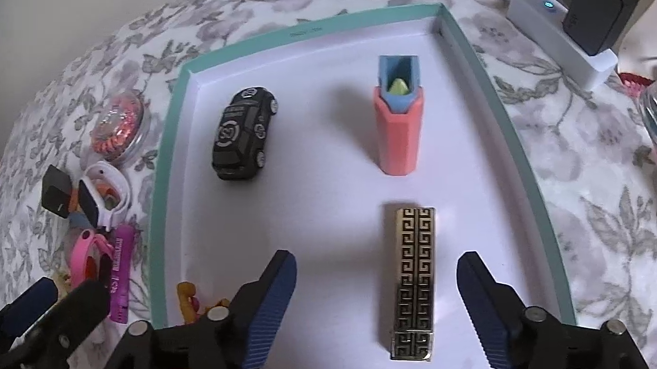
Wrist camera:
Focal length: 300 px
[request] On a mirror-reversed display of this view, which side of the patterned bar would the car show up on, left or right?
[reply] right
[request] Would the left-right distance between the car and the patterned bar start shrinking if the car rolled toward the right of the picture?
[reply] yes
